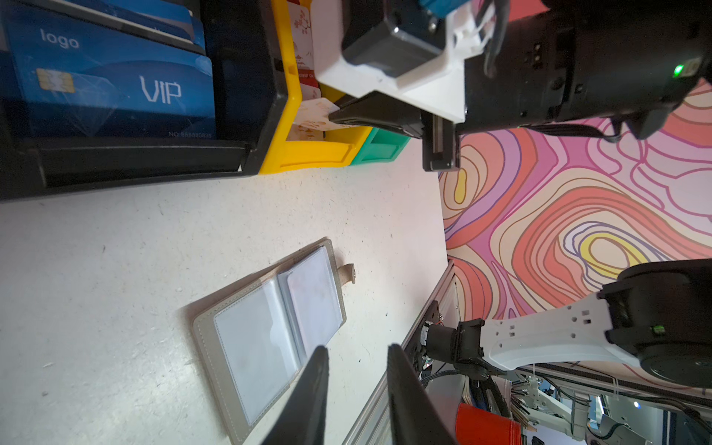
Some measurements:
farther from camera: the green bin at pixel (x=378, y=148) or pixel (x=362, y=112)? green bin at pixel (x=378, y=148)
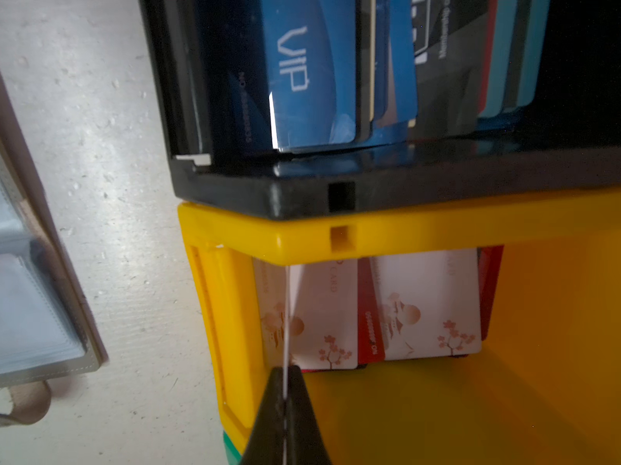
farther from camera: the black bin at pixel (x=290, y=192) or the credit card at pixel (x=285, y=322)? credit card
